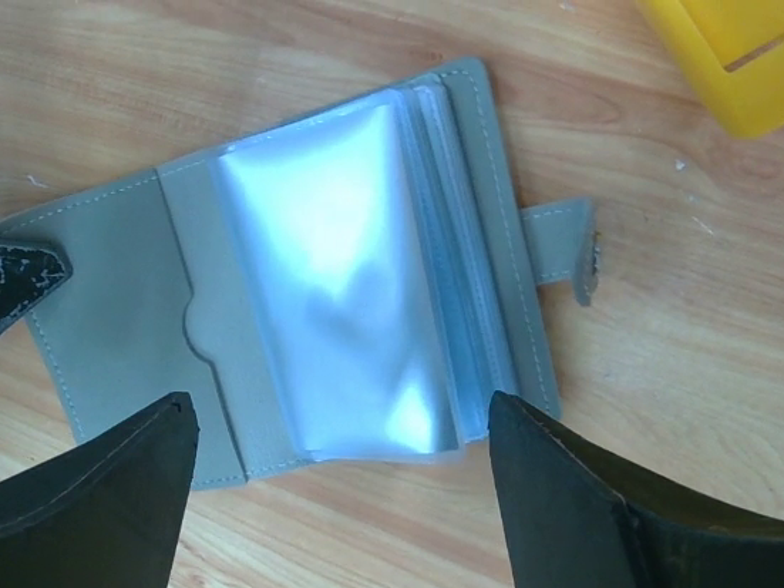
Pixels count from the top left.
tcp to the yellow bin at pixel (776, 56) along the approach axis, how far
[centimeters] 3.2 centimeters
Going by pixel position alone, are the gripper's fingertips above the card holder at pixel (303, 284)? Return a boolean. False
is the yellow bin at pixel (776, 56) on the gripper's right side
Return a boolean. True
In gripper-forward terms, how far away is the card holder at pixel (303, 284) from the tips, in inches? 1.6 inches
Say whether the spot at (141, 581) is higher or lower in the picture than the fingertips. Lower
